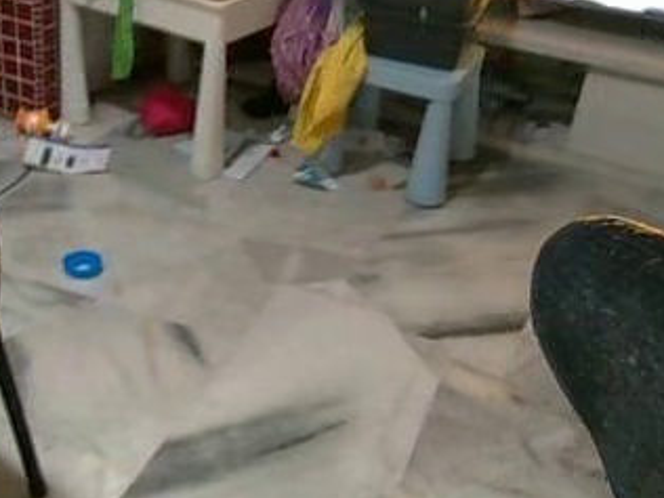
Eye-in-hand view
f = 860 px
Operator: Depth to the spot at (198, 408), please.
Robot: 131.0 cm
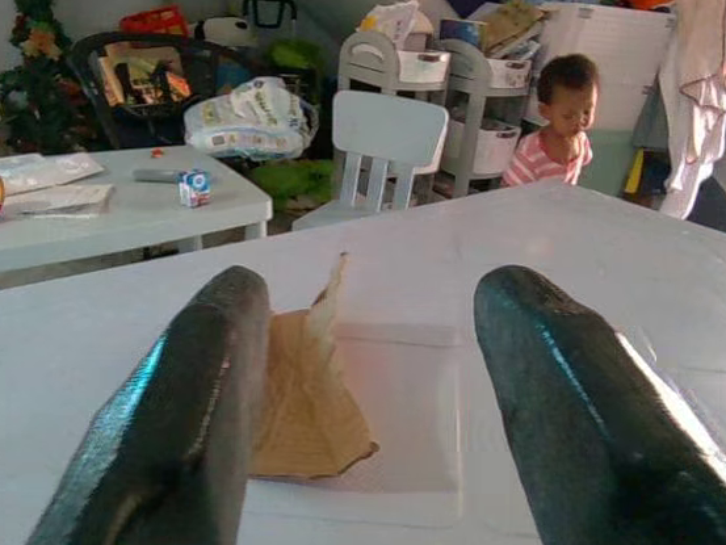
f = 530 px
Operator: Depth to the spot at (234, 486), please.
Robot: 7.0 cm
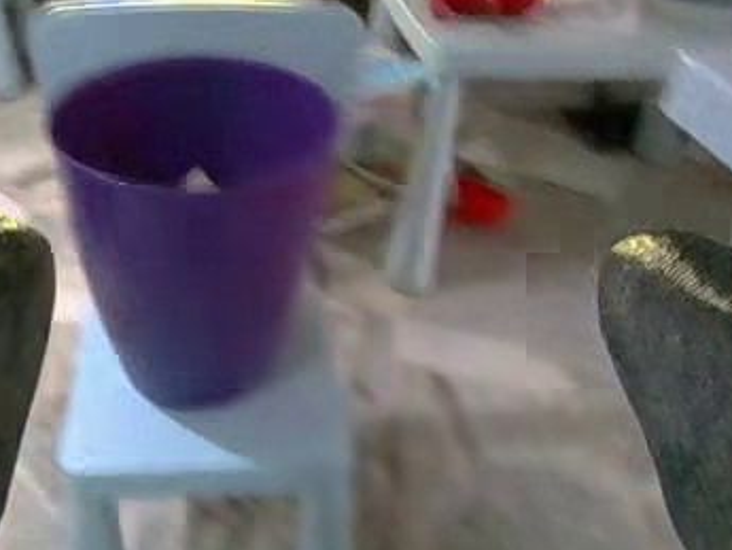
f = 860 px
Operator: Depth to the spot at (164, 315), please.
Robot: 83.3 cm
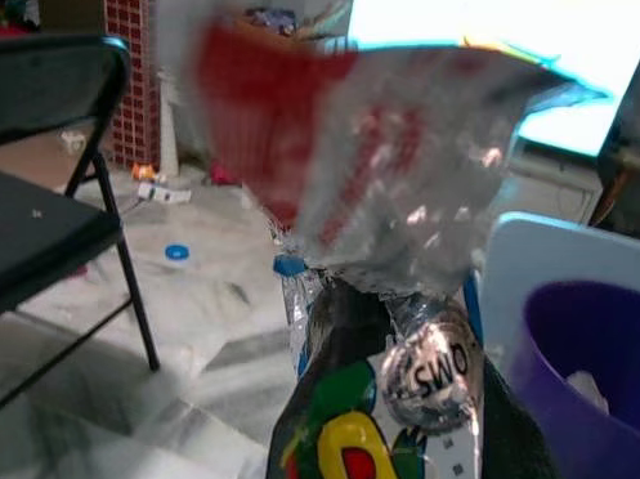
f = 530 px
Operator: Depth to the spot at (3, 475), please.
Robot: 96.1 cm
